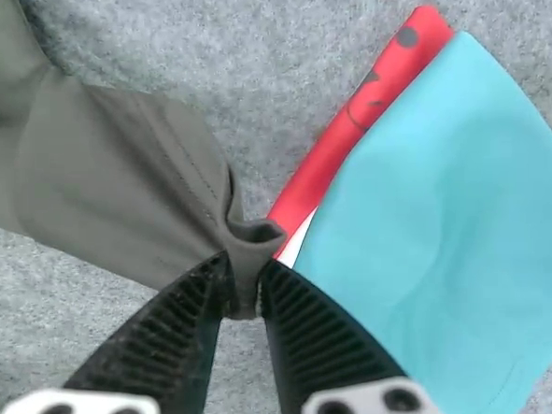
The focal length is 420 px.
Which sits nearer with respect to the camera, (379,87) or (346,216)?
(346,216)

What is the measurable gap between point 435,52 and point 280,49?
0.073 m

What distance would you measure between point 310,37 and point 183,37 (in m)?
0.060

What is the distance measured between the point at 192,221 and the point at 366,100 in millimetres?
101

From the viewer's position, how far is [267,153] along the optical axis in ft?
0.729

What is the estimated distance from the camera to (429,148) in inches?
7.25

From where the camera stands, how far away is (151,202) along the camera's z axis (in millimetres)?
192

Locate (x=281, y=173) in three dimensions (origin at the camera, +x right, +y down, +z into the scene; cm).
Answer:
(0.3, -1.8, 22.7)

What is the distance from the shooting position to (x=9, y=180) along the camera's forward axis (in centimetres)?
19.5

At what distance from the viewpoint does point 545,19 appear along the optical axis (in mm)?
220

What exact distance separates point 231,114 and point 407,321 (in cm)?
13.5

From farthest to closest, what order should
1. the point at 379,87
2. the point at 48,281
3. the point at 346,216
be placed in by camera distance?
the point at 48,281
the point at 379,87
the point at 346,216

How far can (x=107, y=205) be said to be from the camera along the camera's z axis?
195mm

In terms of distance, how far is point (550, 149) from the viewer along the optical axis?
0.189 meters

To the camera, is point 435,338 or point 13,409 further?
point 435,338

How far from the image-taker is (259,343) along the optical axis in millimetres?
262

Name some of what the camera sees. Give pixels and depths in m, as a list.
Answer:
- olive shirt (116, 176): 0.191 m

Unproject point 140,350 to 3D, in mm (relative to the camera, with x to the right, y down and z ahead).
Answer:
(-29, 30, 89)
